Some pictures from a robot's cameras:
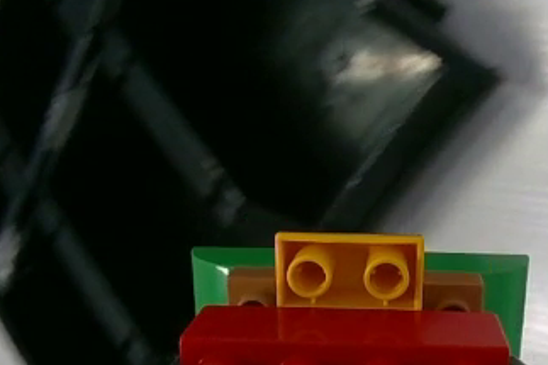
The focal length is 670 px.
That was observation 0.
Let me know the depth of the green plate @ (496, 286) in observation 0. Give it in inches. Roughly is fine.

It's about 7 inches away.

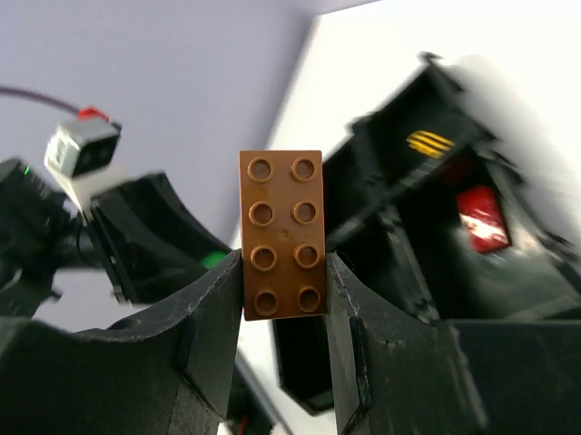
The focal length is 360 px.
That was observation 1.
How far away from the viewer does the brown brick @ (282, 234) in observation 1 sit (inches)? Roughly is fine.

The brown brick @ (282, 234) in observation 1 sits about 5 inches away.

